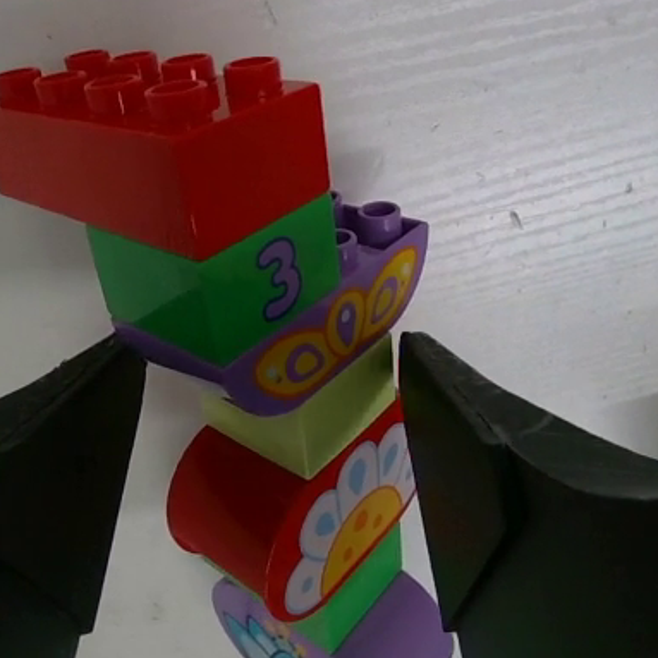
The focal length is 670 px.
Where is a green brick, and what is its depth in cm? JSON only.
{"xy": [212, 306], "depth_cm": 10.4}
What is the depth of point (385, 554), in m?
0.169
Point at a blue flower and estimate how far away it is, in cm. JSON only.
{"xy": [270, 650], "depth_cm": 17.4}
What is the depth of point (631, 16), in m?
0.151
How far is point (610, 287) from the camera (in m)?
0.184
